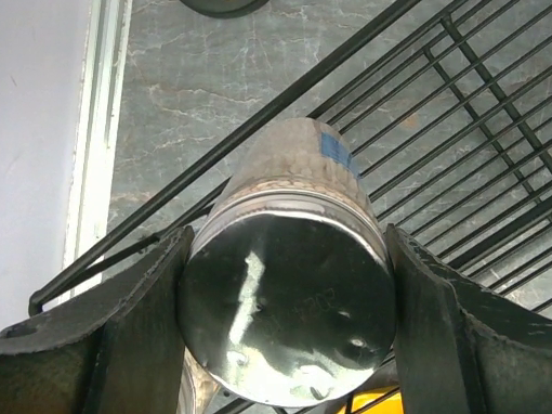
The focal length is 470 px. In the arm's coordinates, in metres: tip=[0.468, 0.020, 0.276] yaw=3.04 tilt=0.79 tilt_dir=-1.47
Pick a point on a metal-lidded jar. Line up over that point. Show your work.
Metal-lidded jar: at (286, 306)
Where the gripper would land: (291, 237)
Gap right in the picture ≈ 0.006 m
Gap up in the picture ≈ -0.008 m
Picture right, in the arm's axes = (cos(yaw), sin(yaw)) = (cos(3.04), sin(3.04)) = (-0.995, 0.101)
Picture up, in the arm's axes = (-sin(yaw), cos(yaw)) = (-0.101, -0.995)
Move = gap right * picture right + gap up * picture up = 0.006 * (-0.995, 0.101) + (-0.008) * (-0.101, -0.995) = (-0.005, 0.009) m
Goal = tip + move = (0.468, 0.020) + (-0.005, 0.009) = (0.463, 0.029) m
Distance to move = sqrt((-0.005)^2 + 0.009^2) = 0.010 m
Lined up to begin with (within 0.02 m)? 0.010 < 0.02, so yes
